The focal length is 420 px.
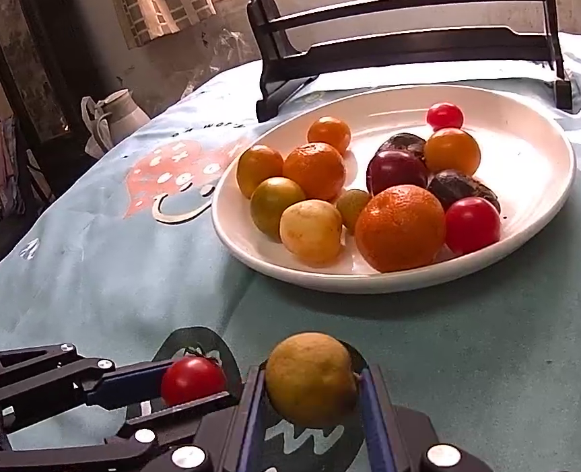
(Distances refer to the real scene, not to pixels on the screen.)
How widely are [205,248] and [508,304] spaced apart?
0.717 ft

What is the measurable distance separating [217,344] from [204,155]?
26.7cm

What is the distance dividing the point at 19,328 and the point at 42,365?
0.682 feet

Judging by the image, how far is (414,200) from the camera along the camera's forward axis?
0.590 ft

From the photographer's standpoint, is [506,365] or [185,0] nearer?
[506,365]

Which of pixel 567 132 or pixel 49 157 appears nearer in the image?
pixel 567 132

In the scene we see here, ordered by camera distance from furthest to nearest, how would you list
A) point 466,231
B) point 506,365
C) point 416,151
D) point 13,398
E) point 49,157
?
point 49,157, point 416,151, point 466,231, point 506,365, point 13,398

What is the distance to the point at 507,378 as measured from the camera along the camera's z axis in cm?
15.6

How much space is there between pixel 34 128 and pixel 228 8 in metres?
1.124

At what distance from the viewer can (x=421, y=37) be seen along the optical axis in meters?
0.424

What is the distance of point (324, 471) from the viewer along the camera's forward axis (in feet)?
0.511

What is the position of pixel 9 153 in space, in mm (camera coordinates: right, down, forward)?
(-1340, -419, 1617)

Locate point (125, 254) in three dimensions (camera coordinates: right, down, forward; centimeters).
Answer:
(-14.6, 1.4, 34.5)

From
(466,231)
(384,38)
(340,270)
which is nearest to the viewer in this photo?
(466,231)

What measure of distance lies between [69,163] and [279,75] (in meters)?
1.458

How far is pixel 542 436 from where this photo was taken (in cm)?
12.8

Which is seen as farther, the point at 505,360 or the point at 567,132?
the point at 567,132

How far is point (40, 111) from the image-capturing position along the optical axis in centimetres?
152.9

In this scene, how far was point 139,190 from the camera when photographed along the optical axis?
0.428 m

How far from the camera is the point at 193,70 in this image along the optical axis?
1.314m

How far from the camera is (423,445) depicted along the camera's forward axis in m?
0.078

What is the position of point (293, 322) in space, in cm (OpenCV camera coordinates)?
(0.2, 4.8, 22.7)

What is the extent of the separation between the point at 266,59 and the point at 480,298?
1.362 ft
